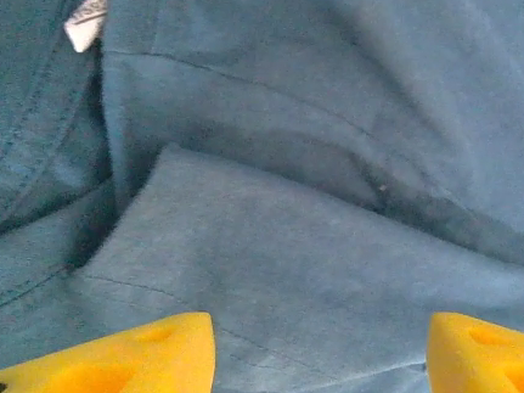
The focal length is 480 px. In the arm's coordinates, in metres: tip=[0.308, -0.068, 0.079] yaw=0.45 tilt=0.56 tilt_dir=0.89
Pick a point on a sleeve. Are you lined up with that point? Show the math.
Sleeve: pixel (283, 269)
Where the gripper would land: (232, 250)
Gap right in the picture ≈ 0.015 m
Gap up in the picture ≈ -0.010 m
Picture right, in the arm's axes = (cos(yaw), sin(yaw)) = (cos(0.45), sin(0.45)) = (0.900, 0.435)
Picture up, in the arm's axes = (-sin(yaw), cos(yaw)) = (-0.435, 0.900)
Move = gap right * picture right + gap up * picture up = 0.015 * (0.900, 0.435) + (-0.010) * (-0.435, 0.900) = (0.018, -0.002) m
Target = tip + move = (0.308, -0.068) + (0.018, -0.002) = (0.326, -0.070) m
Length of the move = sqrt(0.018^2 + (-0.002)^2) = 0.018 m
Lined up (within 0.02 m)? 0.018 < 0.02, so yes
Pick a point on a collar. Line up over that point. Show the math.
Collar: pixel (4, 111)
Where the gripper would land: (232, 250)
Gap right in the picture ≈ -0.052 m
Gap up in the picture ≈ 0.041 m
Picture right, in the arm's axes = (cos(yaw), sin(yaw)) = (cos(0.45), sin(0.45)) = (0.900, 0.435)
Picture up, in the arm's axes = (-sin(yaw), cos(yaw)) = (-0.435, 0.900)
Move = gap right * picture right + gap up * picture up = -0.052 * (0.900, 0.435) + 0.041 * (-0.435, 0.900) = (-0.065, 0.014) m
Target = tip + move = (0.308, -0.068) + (-0.065, 0.014) = (0.243, -0.054) m
Length of the move = sqrt((-0.065)^2 + 0.014^2) = 0.066 m
Lined up to begin with (within 0.02 m)? 0.066 >= 0.02, so no
